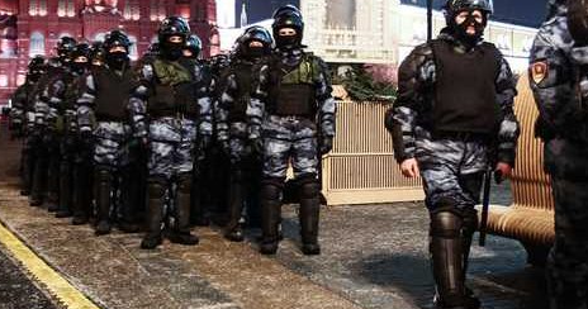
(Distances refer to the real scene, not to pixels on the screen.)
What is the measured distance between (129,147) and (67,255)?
77.0 inches

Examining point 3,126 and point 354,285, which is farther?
point 3,126

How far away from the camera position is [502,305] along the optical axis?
4.78 metres

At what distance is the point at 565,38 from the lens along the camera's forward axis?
3.54 m

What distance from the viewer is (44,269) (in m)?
5.76

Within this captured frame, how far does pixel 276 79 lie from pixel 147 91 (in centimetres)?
133

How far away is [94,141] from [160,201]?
60.8 inches

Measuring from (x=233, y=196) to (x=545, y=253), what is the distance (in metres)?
3.23

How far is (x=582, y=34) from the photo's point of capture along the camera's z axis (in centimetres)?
294

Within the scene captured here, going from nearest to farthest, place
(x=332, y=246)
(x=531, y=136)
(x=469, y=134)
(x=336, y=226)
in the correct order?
(x=469, y=134) < (x=531, y=136) < (x=332, y=246) < (x=336, y=226)

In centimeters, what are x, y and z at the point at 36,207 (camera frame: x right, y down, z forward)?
(-334, 68, 998)

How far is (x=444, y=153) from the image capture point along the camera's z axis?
4526 millimetres

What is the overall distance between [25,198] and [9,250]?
469cm

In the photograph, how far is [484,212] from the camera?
454cm

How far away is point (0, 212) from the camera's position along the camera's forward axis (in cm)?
926

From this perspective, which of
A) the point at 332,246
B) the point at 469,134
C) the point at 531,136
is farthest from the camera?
the point at 332,246

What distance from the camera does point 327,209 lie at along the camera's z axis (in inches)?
380

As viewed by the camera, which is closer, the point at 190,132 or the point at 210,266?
the point at 210,266

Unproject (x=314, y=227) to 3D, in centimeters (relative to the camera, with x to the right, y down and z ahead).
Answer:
(18, 62, 656)

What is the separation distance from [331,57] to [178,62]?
4.13m

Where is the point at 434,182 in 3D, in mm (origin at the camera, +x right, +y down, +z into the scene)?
(825, 167, 4497)

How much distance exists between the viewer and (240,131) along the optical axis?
8171 mm
